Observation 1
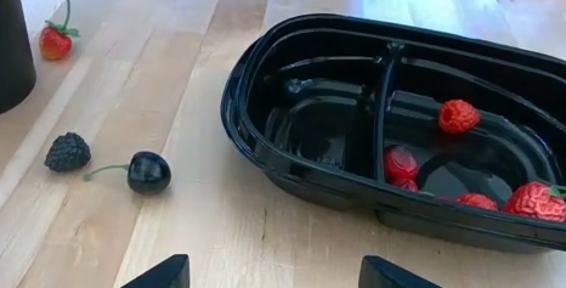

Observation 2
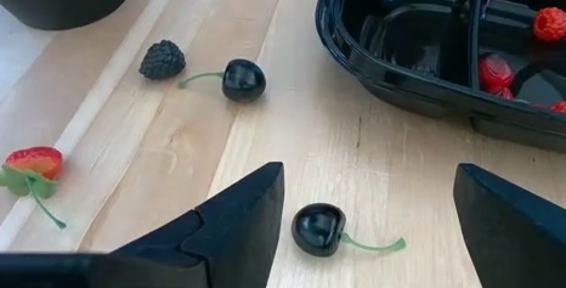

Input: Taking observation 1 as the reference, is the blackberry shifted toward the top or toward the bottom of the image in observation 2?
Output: toward the top
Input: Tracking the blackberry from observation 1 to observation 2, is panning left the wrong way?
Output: yes
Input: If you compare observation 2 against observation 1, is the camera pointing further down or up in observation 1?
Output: up
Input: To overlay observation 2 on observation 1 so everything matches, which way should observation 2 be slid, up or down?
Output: down
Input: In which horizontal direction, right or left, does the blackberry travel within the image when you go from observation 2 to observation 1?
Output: left
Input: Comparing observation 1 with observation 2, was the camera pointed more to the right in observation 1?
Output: yes
